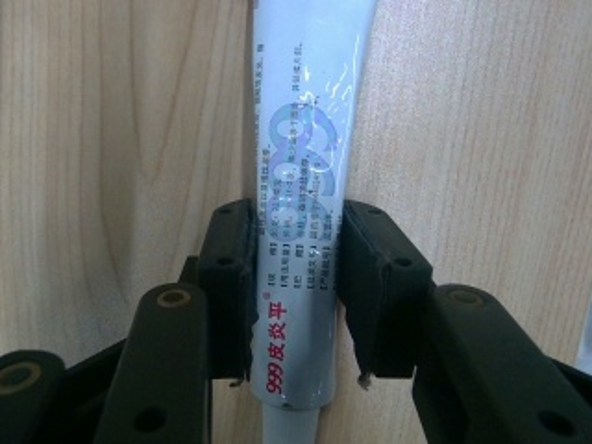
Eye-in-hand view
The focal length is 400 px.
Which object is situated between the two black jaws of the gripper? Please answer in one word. Tube
Going by depth from the camera, is the spot at pixel (232, 265) the nearer one relative to the spot at pixel (437, 174)? (yes/no) yes
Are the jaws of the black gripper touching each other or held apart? The jaws are held apart.
What's the z-distance of the spot at pixel (178, 100) from the camera? 0.101 metres
Estimate the camera's range to the white tube @ (302, 156). 0.085 metres
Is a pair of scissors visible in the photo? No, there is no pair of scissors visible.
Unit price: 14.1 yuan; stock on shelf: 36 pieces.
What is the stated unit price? 14.1 yuan
How much distance separates the camera from the spot at pixel (502, 206)? 0.114 metres
